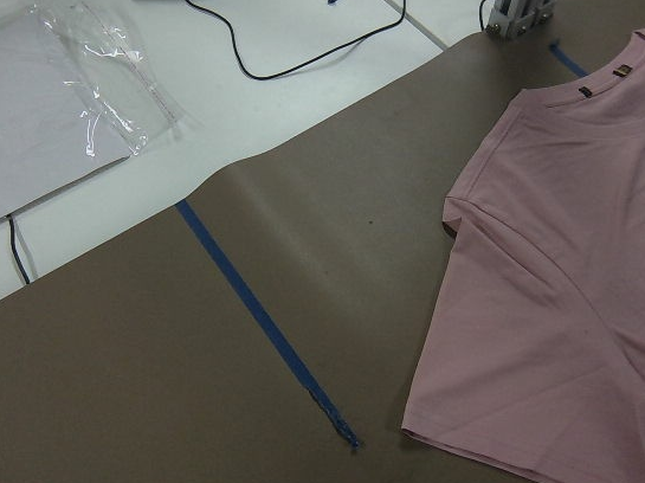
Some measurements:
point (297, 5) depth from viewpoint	778 millimeters
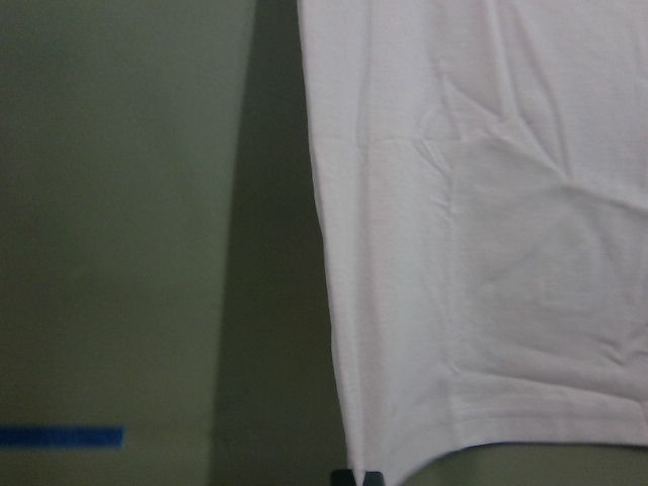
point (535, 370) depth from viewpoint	295 millimeters
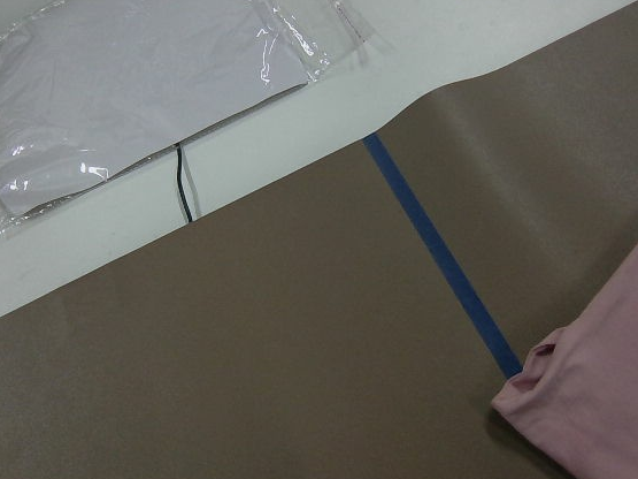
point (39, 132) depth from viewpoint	591 millimeters
